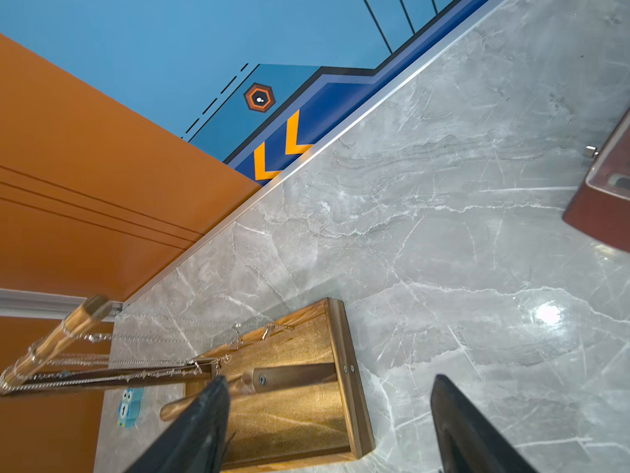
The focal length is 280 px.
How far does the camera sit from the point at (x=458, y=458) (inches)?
3.1 in
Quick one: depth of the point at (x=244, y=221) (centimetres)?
55.4 cm
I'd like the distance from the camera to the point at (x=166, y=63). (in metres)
0.365 m
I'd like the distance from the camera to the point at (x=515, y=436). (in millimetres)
225 mm
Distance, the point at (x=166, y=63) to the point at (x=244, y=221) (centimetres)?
26.7 cm
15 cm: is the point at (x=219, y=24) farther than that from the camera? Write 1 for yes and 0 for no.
1
